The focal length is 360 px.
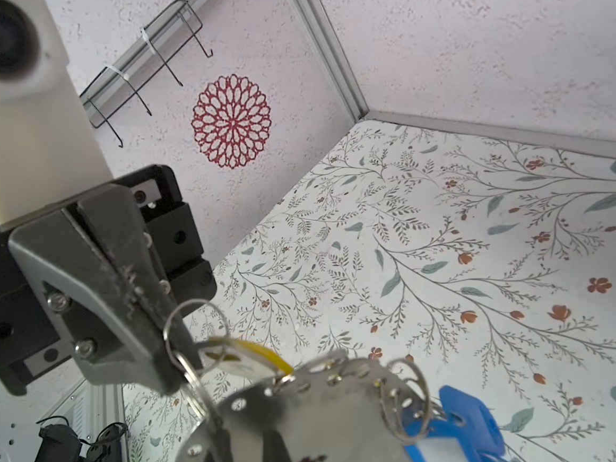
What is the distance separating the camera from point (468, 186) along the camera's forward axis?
0.528 meters

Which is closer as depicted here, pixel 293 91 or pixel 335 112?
pixel 293 91

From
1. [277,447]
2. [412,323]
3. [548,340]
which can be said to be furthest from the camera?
[412,323]

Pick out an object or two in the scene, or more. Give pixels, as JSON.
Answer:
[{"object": "keyring", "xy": [331, 422]}, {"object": "yellow key", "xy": [251, 352]}]

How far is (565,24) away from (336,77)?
1.376 feet

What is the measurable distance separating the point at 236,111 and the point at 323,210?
26.5cm

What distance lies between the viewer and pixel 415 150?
2.095ft

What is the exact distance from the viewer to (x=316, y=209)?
67.1cm

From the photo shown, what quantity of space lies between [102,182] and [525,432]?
0.368 m

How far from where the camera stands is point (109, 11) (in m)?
0.550

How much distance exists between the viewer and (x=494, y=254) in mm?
444

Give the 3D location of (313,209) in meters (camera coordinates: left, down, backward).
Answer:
(-0.004, -0.037, -0.676)

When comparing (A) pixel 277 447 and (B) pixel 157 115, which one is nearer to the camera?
(A) pixel 277 447

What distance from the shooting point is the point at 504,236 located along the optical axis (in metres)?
0.453

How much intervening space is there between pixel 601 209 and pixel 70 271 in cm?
48.9

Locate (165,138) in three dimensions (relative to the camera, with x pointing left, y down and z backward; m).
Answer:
(0.278, -0.167, -0.659)

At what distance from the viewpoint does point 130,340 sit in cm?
8.5

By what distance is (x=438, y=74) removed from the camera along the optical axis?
623 millimetres
